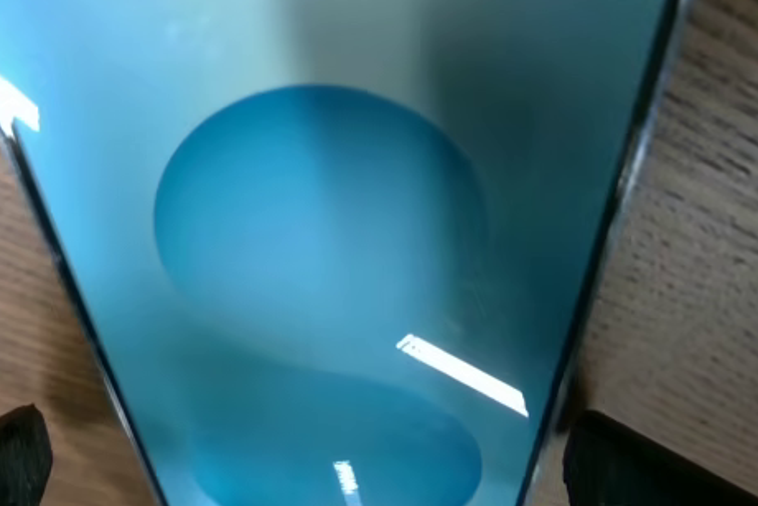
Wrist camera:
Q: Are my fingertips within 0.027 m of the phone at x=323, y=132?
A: No
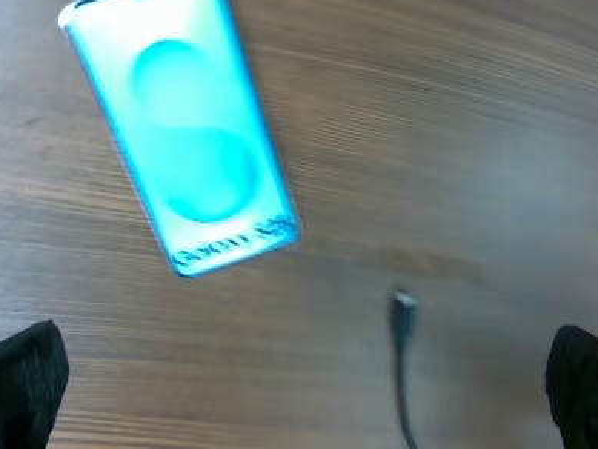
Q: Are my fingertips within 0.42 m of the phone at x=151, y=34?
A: Yes
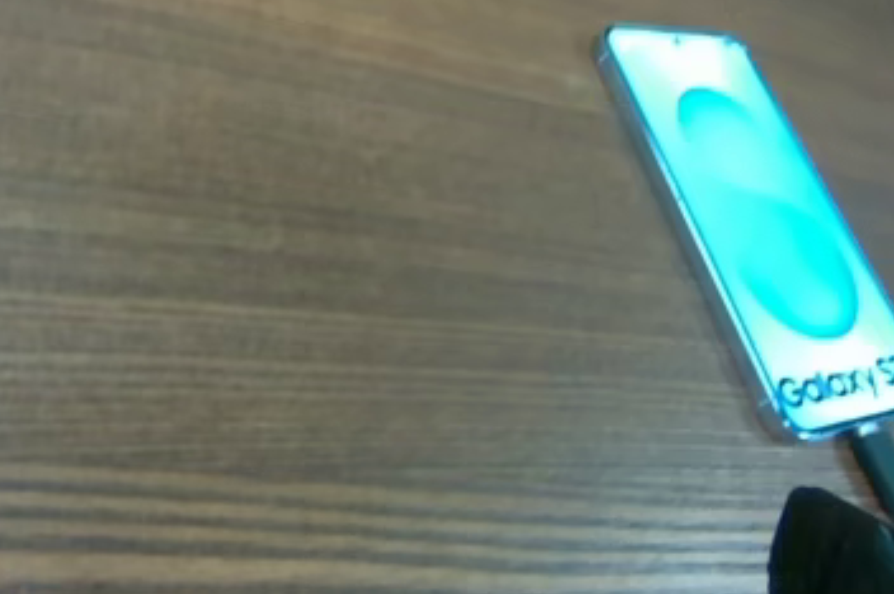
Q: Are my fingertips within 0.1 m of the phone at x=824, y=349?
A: No
